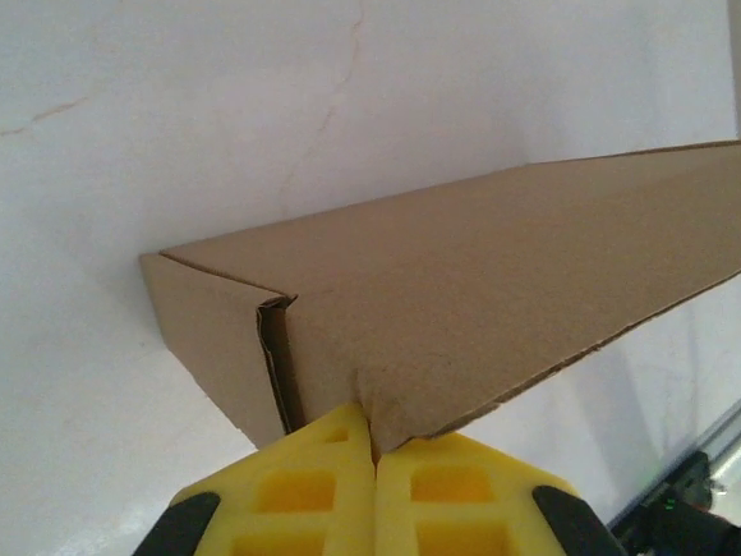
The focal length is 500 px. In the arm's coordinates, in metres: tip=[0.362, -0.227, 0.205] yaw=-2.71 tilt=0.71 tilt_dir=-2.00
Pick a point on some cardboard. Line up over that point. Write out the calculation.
Cardboard: pixel (423, 306)
Where the gripper would land: (305, 395)
Offset right in the picture ≈ 0.020 m
Offset up in the picture ≈ 0.022 m
Picture right, in the arm's axes = (cos(yaw), sin(yaw)) = (cos(-2.71), sin(-2.71)) = (-0.908, -0.418)
Picture up, in the arm's axes = (-sin(yaw), cos(yaw)) = (0.418, -0.908)
Move = offset right × picture right + offset up × picture up = 0.020 × (-0.908, -0.418) + 0.022 × (0.418, -0.908) = (-0.009, -0.028) m
Goal = tip + move = (0.362, -0.227) + (-0.009, -0.028) = (0.353, -0.255) m
Distance to move = √((-0.009)² + (-0.028)²) = 0.029 m
Lined up to begin with (within 0.02 m)? 0.029 ≥ 0.02, so no
